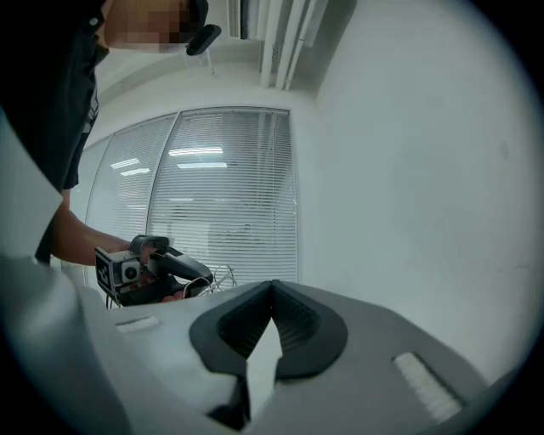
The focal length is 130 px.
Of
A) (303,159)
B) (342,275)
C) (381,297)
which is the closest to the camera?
(381,297)

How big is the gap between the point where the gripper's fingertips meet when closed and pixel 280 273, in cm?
64.2

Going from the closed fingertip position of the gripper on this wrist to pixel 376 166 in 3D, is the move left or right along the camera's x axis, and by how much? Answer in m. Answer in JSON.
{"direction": "right", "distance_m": 0.420}

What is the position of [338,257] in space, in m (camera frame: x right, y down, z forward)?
(0.341, 0.217, 0.603)

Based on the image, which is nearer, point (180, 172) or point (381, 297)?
point (381, 297)

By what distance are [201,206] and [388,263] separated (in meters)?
0.929

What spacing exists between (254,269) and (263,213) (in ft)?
1.051

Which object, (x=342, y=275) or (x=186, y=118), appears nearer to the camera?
(x=342, y=275)

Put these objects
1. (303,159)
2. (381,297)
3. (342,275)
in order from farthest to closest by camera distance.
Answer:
1. (303,159)
2. (342,275)
3. (381,297)

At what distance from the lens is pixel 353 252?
530mm

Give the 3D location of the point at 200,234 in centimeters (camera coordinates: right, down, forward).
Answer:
(-41.0, 10.4, 66.9)

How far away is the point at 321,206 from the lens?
0.707 m

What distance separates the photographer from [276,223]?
73.6 centimetres

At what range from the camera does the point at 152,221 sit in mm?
641

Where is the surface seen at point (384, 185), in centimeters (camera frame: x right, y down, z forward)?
(41.5, -11.2, 38.1)

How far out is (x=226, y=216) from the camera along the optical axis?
0.707 metres

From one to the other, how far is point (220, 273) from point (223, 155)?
0.735 m

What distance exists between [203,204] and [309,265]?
2.299 ft

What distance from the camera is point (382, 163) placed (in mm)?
378

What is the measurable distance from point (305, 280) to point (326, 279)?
0.117 meters

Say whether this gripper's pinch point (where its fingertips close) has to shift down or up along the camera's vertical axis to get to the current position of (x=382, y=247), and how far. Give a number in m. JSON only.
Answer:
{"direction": "down", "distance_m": 0.067}

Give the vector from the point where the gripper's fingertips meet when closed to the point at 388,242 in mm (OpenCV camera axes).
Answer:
(423, 44, 261)

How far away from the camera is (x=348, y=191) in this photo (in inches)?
23.34

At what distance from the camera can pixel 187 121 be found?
0.797 meters

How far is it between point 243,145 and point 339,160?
61.9 centimetres

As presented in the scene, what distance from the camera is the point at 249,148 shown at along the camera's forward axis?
2.632ft
